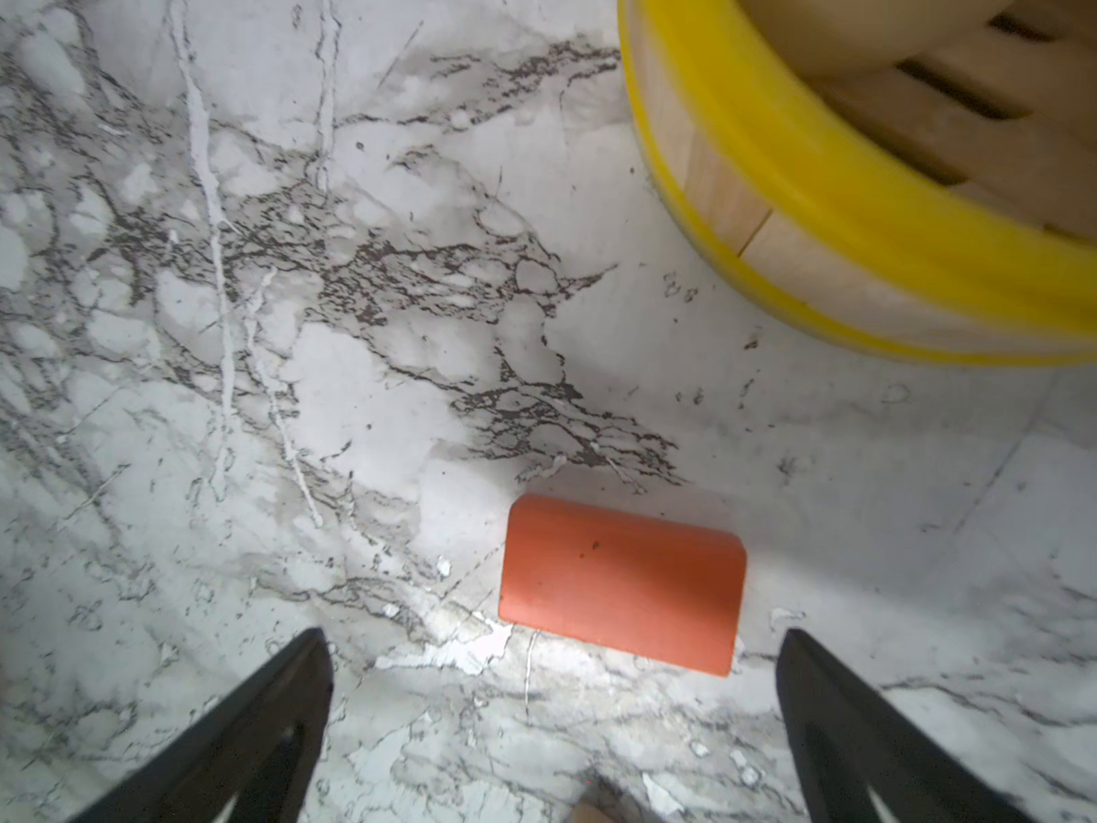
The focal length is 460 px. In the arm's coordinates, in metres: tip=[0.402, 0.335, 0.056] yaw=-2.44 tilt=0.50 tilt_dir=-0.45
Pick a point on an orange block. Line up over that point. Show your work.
Orange block: pixel (632, 584)
Where the gripper would land: (572, 602)
Error right in the image ~ 0.016 m
Error up in the image ~ 0.005 m
Image right, in the arm's axes = (cos(yaw), sin(yaw)) = (cos(-2.44), sin(-2.44)) = (-0.764, -0.645)
Image up, in the arm's axes = (-sin(yaw), cos(yaw)) = (0.645, -0.764)
Move = error right * image right + error up * image up = 0.016 * (-0.764, -0.645) + 0.005 * (0.645, -0.764) = (-0.009, -0.014) m
Goal = tip + move = (0.402, 0.335) + (-0.009, -0.014) = (0.393, 0.321) m
Distance to move = sqrt((-0.009)**2 + (-0.014)**2) = 0.017 m
Lined up already (within 0.02 m)? 0.017 < 0.02, so yes
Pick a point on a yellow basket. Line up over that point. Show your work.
Yellow basket: pixel (884, 264)
Where the gripper would land: (572, 602)
Error right in the image ~ 0.052 m
Error up in the image ~ 0.068 m
Image right, in the arm's axes = (cos(yaw), sin(yaw)) = (cos(-2.44), sin(-2.44)) = (-0.764, -0.645)
Image up, in the arm's axes = (-sin(yaw), cos(yaw)) = (0.645, -0.764)
Move = error right * image right + error up * image up = 0.052 * (-0.764, -0.645) + 0.068 * (0.645, -0.764) = (0.004, -0.085) m
Goal = tip + move = (0.402, 0.335) + (0.004, -0.085) = (0.406, 0.250) m
Distance to move = sqrt(0.004**2 + (-0.085)**2) = 0.085 m
Lined up already (within 0.02 m)? 0.085 >= 0.02, so no
